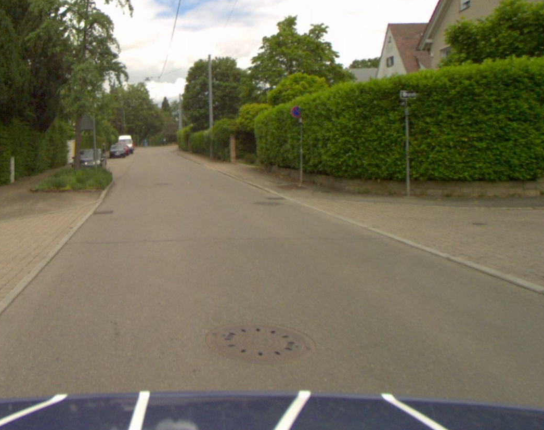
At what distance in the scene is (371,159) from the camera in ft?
47.7

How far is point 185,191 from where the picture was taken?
16.1 m

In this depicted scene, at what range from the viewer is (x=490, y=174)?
1343 cm

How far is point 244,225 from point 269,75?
31.2m

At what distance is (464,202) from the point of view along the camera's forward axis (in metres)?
13.2

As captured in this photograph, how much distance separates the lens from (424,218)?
1112 cm

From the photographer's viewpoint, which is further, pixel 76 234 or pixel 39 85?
pixel 39 85

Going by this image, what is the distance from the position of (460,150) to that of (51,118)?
18.7 m

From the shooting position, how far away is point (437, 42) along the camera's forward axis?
1319 inches

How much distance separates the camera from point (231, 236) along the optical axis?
8673 millimetres

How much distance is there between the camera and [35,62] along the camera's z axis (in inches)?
792

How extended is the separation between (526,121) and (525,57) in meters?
1.57

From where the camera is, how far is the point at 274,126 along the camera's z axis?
21.2 m

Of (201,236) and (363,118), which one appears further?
(363,118)

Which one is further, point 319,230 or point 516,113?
point 516,113

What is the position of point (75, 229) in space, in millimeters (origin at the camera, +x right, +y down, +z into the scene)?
(-4323, 366, 9803)

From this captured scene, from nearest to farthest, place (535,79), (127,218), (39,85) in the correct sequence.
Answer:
(127,218) → (535,79) → (39,85)

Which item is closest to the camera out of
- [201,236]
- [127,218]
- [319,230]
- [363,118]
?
[201,236]

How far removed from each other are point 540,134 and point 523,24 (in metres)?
3.21

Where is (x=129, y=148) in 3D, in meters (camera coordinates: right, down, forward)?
(-17.20, -7.81, 54.31)

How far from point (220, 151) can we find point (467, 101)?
2366 cm

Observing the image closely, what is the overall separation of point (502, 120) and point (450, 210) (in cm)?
277

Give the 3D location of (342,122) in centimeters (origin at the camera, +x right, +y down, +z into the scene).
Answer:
(189, -275, 1473)
